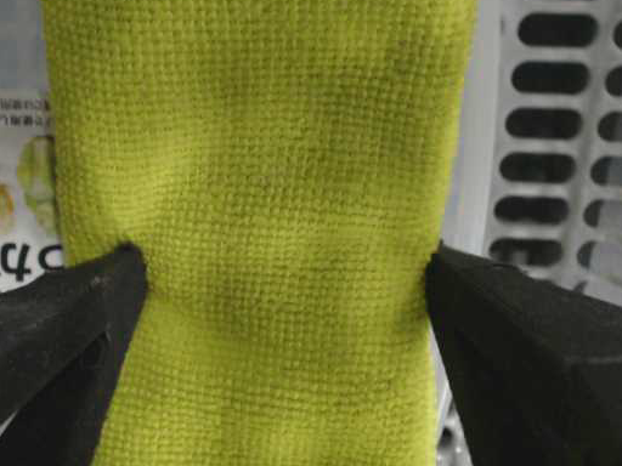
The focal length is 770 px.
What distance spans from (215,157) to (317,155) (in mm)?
20

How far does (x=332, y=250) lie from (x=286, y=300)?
0.014 metres

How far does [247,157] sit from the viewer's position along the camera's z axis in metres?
0.151

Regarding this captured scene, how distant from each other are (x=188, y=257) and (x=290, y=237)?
2.1cm

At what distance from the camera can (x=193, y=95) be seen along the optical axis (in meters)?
0.147

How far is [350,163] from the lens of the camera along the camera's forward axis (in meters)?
0.150

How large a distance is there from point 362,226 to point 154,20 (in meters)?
0.055

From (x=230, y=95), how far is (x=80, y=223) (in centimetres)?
4.0

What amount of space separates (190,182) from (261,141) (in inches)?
0.65

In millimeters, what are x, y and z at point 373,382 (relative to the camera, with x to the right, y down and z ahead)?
(13, 30, 156)

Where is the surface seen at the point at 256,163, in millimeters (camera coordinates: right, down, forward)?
(-11, -14, 151)

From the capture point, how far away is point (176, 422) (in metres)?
0.158

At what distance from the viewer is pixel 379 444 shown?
158 mm

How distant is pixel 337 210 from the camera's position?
0.496 feet

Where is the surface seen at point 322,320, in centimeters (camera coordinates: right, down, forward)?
(0.2, 1.8, 15.4)

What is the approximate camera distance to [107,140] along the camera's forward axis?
0.147 m

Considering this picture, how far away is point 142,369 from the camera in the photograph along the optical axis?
0.158 metres

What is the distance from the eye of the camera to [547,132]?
0.228 meters
